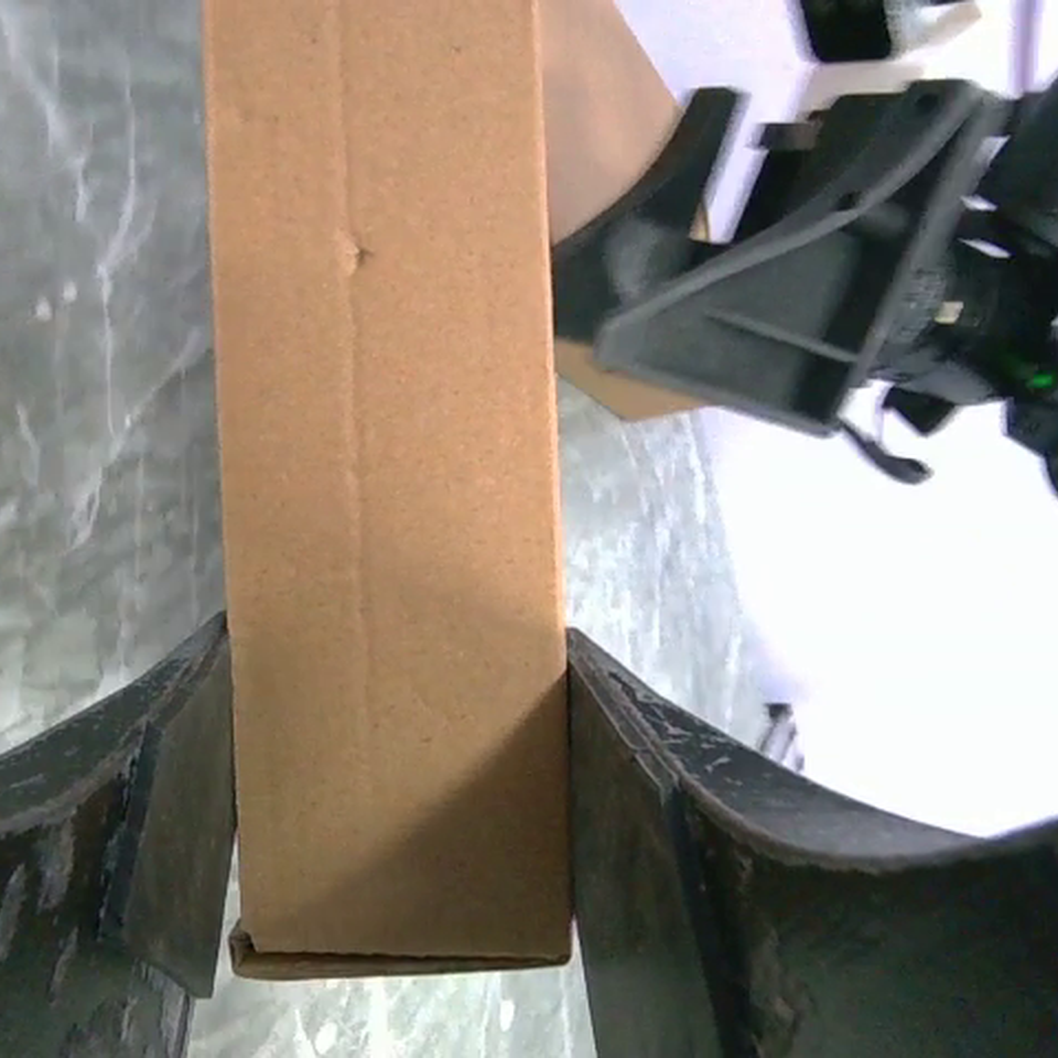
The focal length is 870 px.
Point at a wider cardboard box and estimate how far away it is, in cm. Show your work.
Pixel: (380, 230)
Edges: (223, 489), (556, 479)
Size in the image = √((556 − 223)² + (489 − 479)²) = 333 px
Real size ≈ 4.8 cm
Distance from the camera = focal length × real size ÷ size in the image = 870 × 4.8 ÷ 333 = 12.5 cm
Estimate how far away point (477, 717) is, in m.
0.126
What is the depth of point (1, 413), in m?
0.209
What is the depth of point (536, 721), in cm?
12.6
